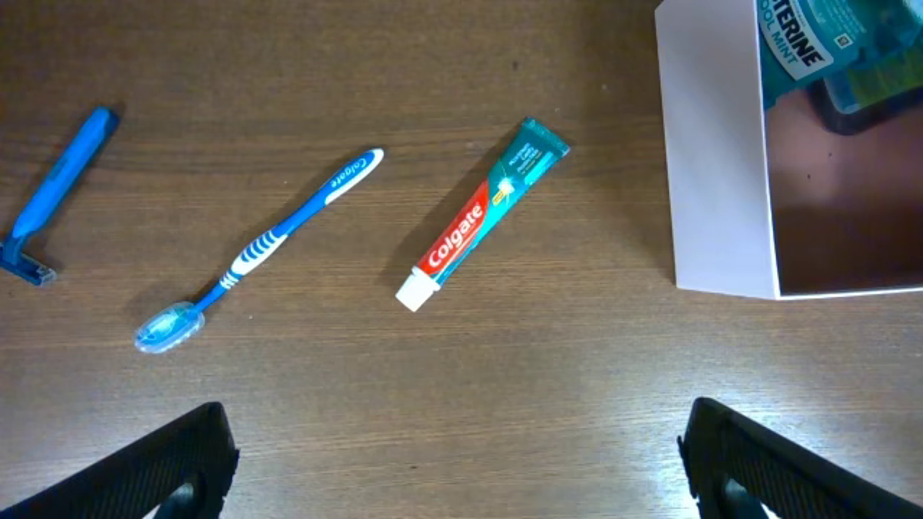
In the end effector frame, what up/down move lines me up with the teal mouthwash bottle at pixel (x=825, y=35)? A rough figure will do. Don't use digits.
Up by seven centimetres
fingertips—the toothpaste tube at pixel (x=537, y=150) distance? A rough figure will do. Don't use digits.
Twenty-three centimetres
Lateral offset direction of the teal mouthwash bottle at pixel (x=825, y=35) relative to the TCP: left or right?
Right
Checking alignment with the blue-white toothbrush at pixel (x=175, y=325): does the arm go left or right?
Left
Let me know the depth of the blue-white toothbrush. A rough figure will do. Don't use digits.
Twenty-eight centimetres
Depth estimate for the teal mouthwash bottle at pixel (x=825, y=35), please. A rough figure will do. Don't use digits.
Twenty-one centimetres
